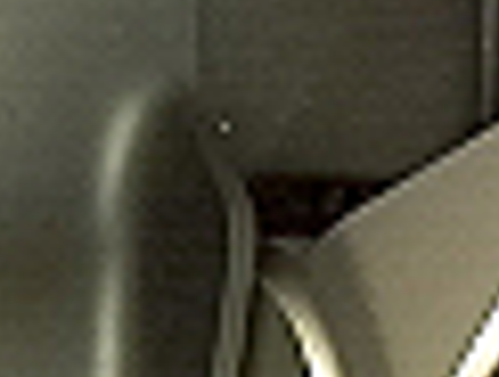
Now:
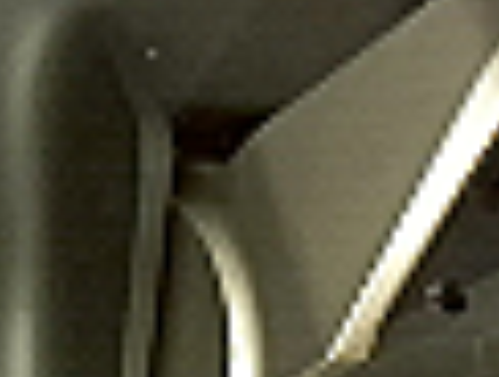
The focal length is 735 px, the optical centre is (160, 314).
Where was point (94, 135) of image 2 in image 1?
[180, 212]
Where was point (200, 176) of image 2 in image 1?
[280, 250]
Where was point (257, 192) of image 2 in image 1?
[342, 274]
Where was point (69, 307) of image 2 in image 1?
[153, 372]
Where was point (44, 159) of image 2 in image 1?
[131, 234]
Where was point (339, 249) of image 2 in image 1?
[429, 331]
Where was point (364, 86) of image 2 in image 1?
[452, 179]
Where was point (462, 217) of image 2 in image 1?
out of view
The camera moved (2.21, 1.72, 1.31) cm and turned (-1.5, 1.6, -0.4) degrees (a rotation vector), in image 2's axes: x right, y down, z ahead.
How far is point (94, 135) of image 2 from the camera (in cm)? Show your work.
Same point in image 1: (180, 212)
Lens distortion: small
Corrected for the turn = (180, 212) rotated by (1.5, -1.6, 0.4) degrees = (160, 192)
Parallax in x = 160 - 94 = 66 px
Pixels from centre = 160 - 160 = 0 px
Depth = (focal length * move right - pixels from centre * move ahead) / parallax = (735 * 2.21 - 0 * 1.31) / 66 = (1624.35 - 0) / 66 = 1624.35 / 66 = 24.6 cm
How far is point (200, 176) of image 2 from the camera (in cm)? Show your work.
Same point in image 1: (280, 250)
Lens distortion: small
Corrected for the turn = (280, 250) rotated by (1.5, -1.6, 0.4) degrees = (260, 232)
Parallax in x = 260 - 200 = 60 px
Pixels from centre = 260 - 160 = 100 px
Depth = (focal length * move right - pixels from centre * move ahead) / parallax = (735 * 2.21 - 100 * 1.31) / 60 = (1624.35 - 131) / 60 = 1493.35 / 60 = 24.9 cm
